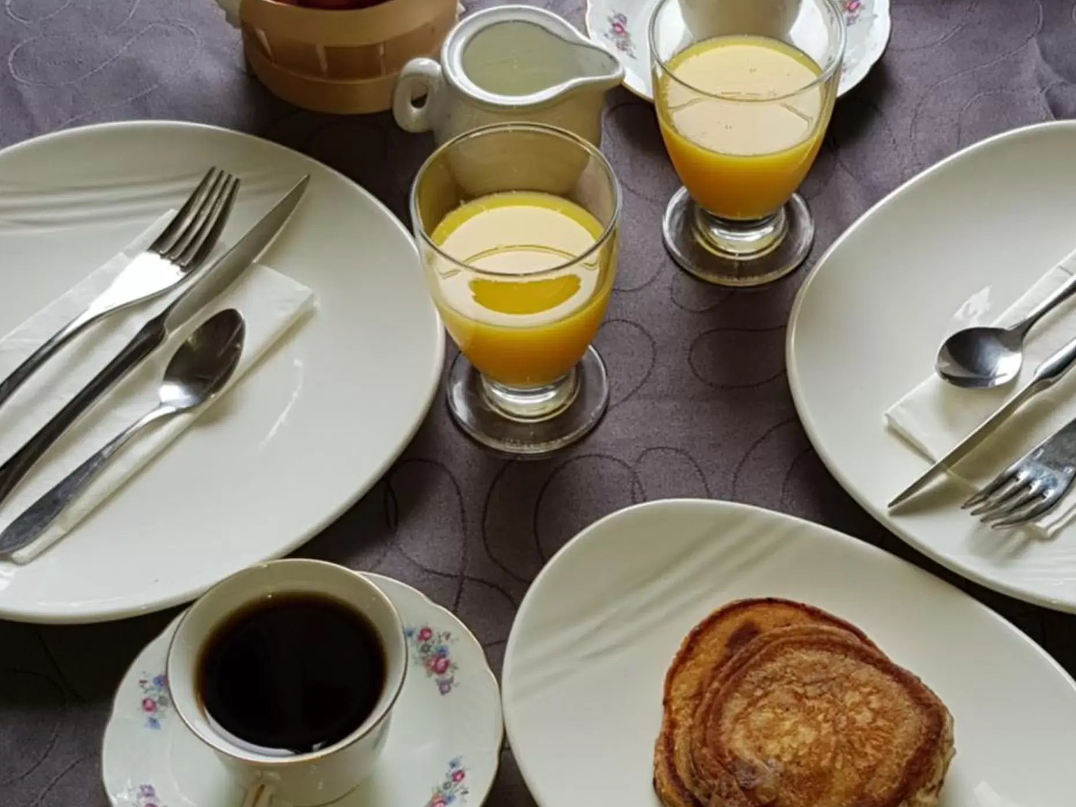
> Compute the norm of the vector from the point at (1035, 344) to the white dinner plate at pixel (913, 620). Answer in mm.
146mm
> What's the distance from my viewpoint to the glass of orange juice at pixel (519, 280)? Answer in mm.
996mm
> Work out how far the white dinner plate at pixel (913, 620) is from the camera's viewpoint. Answer in mm.
979mm
> For this image, determine the depth of the point at (818, 304). Answer in mm.
1057mm
> Estimate how far from the lens the point at (1035, 344) is. Answer in mm.
1053mm
> Depth to the point at (338, 137), please. Answer in mm.
1139mm
> Less than 930mm from the camera: is that where the point at (152, 27) is? Yes or no?
no
> From the glass of orange juice at pixel (519, 280), how far is the point at (152, 27)? Answer in mm.
297mm
